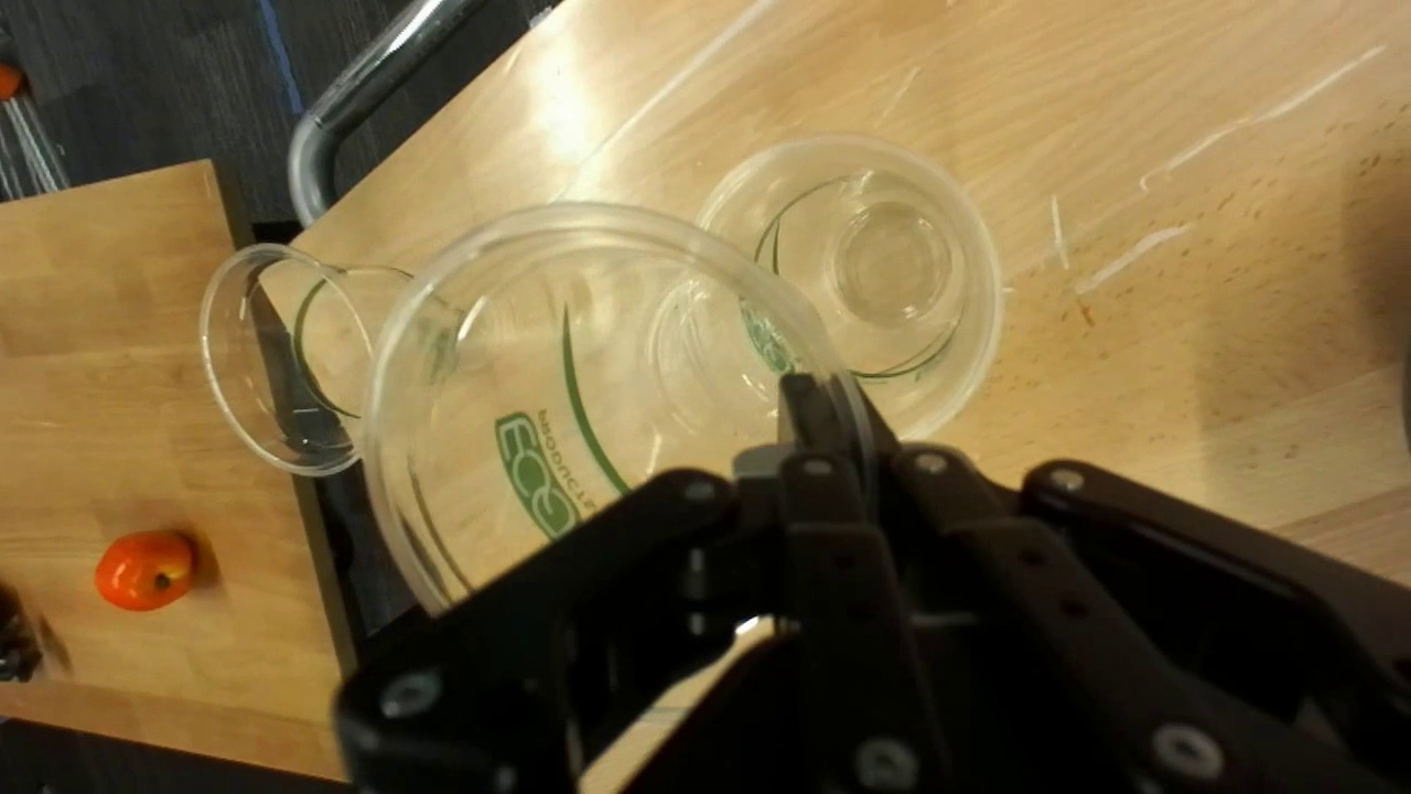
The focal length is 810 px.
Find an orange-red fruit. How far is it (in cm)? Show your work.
Pixel: (146, 570)
Edge pixels: (144, 532), (151, 610)
Span in pixels = √((151 - 144)² + (610 - 532)²) = 78 px
Physical span ≈ 7.3 cm
Depth = focal length · physical span / span in pixels = 810 · 7.3 / 78 = 75.8 cm
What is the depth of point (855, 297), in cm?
33.0
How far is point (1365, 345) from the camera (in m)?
0.283
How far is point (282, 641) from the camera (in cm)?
79.0
